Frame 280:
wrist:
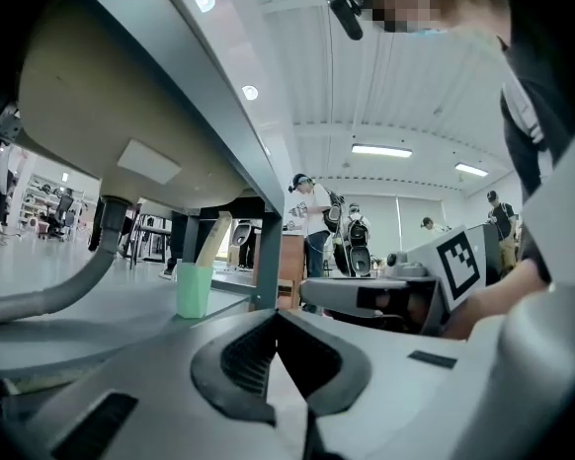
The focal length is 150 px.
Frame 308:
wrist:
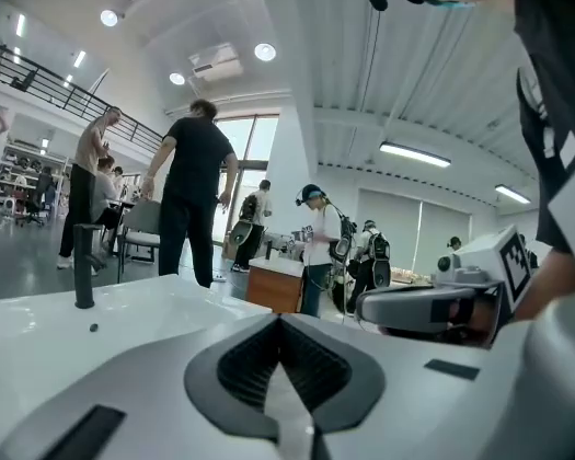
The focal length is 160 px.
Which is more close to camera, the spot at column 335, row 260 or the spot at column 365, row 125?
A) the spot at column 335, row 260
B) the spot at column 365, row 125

A

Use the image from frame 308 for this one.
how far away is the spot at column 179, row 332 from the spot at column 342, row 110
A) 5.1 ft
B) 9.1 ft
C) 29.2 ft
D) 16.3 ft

B

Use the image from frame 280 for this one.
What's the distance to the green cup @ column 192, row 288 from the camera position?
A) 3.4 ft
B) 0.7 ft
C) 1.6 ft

B

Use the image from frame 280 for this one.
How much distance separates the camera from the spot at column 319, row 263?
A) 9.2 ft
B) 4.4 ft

B

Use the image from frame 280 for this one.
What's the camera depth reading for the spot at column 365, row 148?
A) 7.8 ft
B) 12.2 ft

A

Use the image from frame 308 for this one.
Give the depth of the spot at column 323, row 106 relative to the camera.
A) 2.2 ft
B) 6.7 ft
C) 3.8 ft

B

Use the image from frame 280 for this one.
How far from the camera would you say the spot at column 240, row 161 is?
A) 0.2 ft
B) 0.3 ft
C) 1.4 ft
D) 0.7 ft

D

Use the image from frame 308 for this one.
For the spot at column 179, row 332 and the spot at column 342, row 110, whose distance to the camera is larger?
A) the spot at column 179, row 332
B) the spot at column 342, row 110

B

